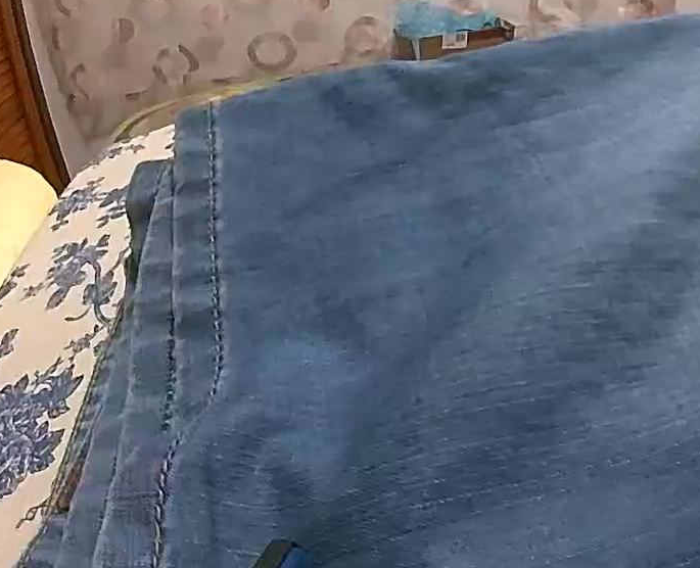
<question>Which of the spot at pixel (655, 555) and the folded blue pants located at (548, 344) is at the greater distance from the camera? Reply in plain English.</question>
<answer>The folded blue pants located at (548, 344) sit farther back.</answer>
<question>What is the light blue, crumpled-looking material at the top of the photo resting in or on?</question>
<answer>It is in or on a small brown box.</answer>
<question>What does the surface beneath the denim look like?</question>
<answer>It is covered in white or cream fabric with a blue floral print.</answer>
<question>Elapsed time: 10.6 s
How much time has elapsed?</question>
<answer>10.6 seconds</answer>
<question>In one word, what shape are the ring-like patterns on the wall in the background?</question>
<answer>Round</answer>
